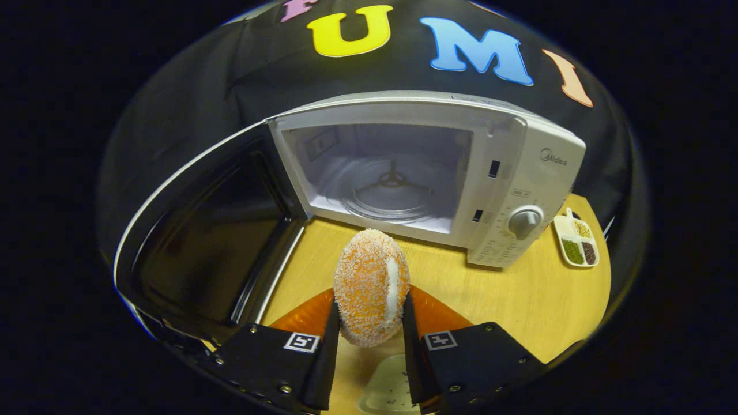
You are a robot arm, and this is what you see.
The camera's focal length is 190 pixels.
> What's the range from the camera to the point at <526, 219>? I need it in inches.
Approx. 5.8 in
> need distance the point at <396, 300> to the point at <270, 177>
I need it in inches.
Approx. 10.7 in
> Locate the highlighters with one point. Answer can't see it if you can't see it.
can't see it
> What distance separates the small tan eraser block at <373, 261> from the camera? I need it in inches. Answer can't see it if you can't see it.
can't see it
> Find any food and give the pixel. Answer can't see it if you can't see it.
<372, 286>
